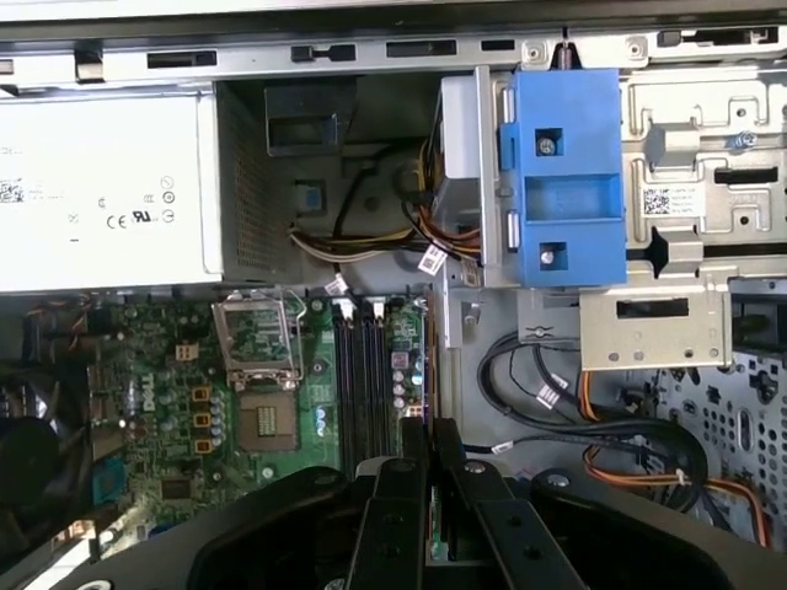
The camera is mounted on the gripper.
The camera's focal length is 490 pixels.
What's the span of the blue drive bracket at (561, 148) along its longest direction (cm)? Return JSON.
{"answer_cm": 8.1}
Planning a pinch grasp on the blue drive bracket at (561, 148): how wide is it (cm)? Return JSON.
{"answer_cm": 4.1}
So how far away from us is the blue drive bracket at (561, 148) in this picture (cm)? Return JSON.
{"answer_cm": 18.4}
